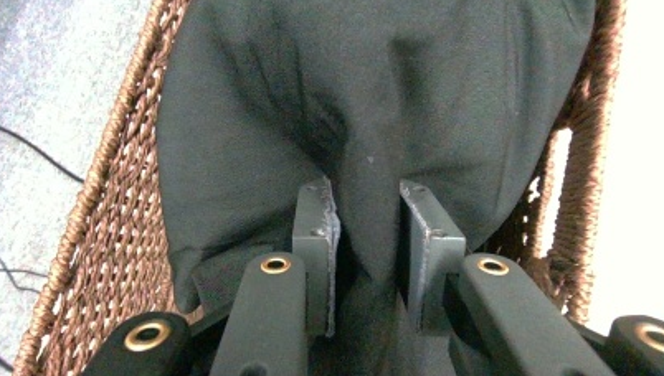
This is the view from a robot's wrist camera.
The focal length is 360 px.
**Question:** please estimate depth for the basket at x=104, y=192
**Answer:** about 21.3 cm

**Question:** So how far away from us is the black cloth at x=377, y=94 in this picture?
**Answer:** about 8.3 cm

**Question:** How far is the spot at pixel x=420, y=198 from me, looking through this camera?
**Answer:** about 9.0 cm

